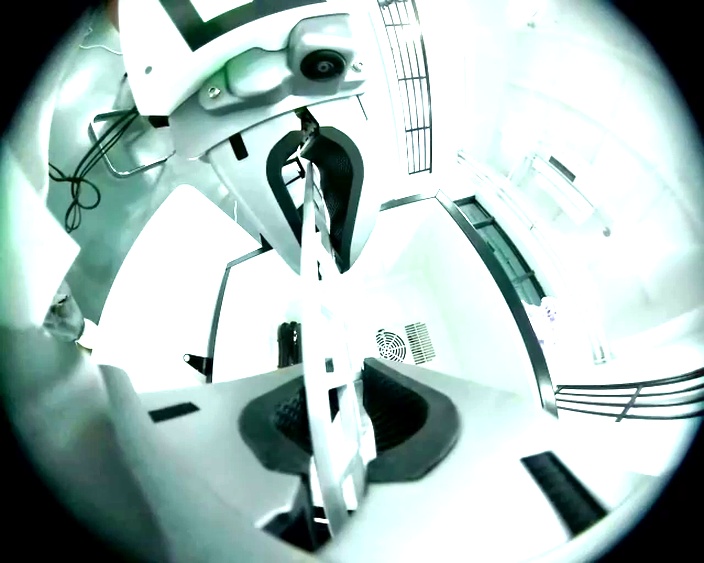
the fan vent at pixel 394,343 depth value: 13 inches
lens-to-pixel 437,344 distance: 13 inches
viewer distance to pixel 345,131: 3 inches
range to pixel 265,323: 14 inches
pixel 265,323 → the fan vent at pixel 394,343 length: 12 inches
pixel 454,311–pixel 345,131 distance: 12 inches
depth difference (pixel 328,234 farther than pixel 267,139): 2 inches
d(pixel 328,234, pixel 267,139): 3 inches
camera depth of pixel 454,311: 11 inches
